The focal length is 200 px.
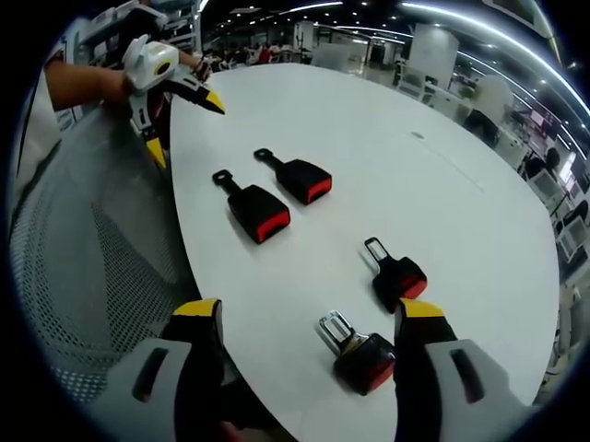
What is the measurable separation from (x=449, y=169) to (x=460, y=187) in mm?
66

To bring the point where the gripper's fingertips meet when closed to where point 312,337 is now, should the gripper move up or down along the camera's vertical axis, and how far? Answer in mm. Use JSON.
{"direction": "down", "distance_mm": 49}

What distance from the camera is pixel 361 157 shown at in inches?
14.41

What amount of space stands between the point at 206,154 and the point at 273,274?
0.948ft

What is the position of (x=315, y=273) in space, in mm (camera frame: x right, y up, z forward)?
(17, -56, 208)

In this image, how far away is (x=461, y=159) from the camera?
16.84 inches

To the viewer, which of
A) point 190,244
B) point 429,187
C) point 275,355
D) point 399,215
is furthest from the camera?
point 429,187

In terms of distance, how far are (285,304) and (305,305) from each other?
0.02m

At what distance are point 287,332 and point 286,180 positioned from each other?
19.8 centimetres

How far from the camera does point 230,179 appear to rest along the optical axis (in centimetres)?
29.0

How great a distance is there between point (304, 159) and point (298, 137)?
0.08m

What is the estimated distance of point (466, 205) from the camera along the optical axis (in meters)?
0.31

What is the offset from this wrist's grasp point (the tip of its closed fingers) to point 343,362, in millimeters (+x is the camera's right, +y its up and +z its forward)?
(33, -59, 8)

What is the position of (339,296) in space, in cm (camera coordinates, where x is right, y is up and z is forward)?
(4.1, -7.9, 19.1)

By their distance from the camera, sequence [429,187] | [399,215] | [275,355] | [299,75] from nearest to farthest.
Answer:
[275,355] → [399,215] → [429,187] → [299,75]

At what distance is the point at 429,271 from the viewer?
0.697 feet

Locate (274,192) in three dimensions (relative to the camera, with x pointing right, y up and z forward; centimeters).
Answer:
(-3.8, 4.2, 28.2)

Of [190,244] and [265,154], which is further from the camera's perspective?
[265,154]

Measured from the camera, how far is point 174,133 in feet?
1.36

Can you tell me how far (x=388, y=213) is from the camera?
0.899 feet

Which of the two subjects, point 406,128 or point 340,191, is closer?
point 340,191

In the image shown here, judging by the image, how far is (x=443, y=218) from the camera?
27.9cm

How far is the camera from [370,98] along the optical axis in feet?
2.09

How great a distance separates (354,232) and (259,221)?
0.12 metres

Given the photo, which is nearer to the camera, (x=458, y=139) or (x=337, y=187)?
(x=337, y=187)

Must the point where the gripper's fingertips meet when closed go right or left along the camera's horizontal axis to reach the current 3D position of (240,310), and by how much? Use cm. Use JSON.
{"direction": "left", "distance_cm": 6.4}

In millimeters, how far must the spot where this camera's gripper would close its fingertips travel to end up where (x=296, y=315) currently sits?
60
